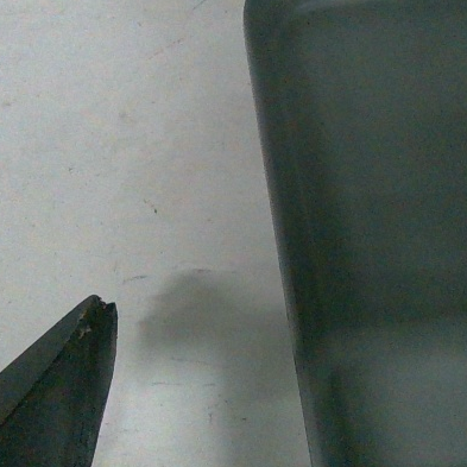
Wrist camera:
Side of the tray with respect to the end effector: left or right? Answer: Right
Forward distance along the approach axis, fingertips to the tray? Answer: 6.9 cm
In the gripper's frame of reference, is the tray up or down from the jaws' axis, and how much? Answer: Up by 2.8 cm
